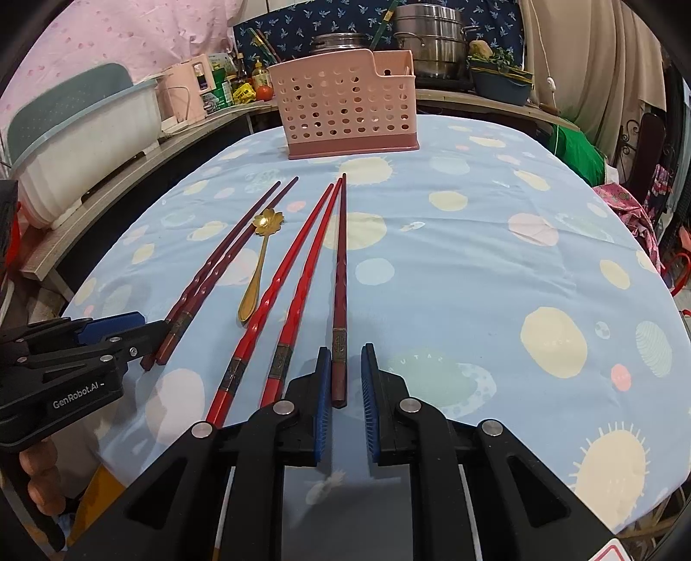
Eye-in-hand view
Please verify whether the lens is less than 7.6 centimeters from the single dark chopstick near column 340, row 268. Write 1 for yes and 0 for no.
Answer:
0
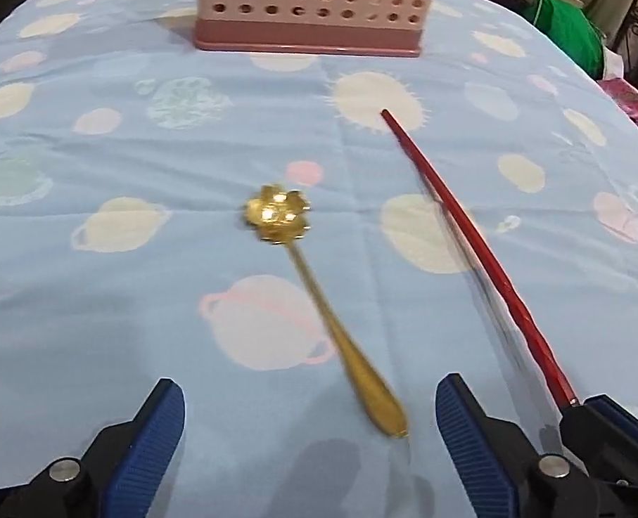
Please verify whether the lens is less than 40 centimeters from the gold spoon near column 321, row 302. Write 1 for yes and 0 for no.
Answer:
1
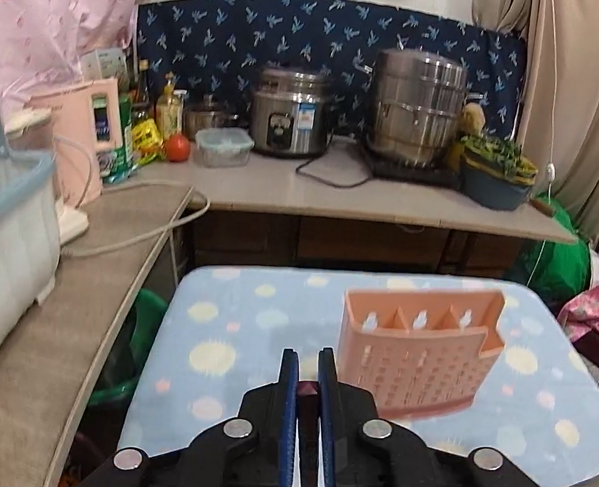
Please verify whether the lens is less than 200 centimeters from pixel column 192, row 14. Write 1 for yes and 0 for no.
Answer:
1
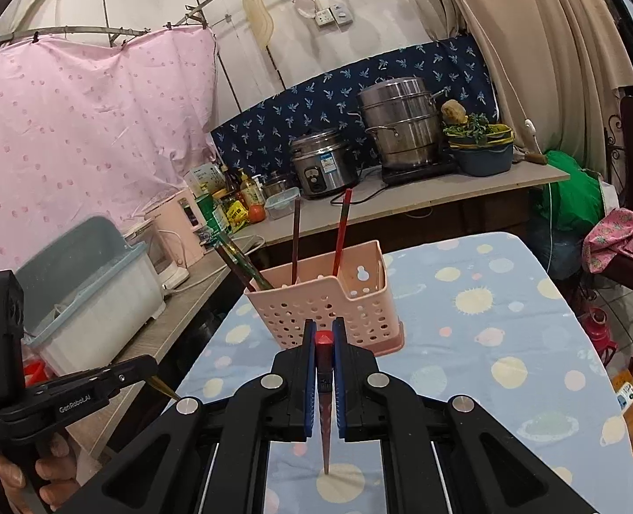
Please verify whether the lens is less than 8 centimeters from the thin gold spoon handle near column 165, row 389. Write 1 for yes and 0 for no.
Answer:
0
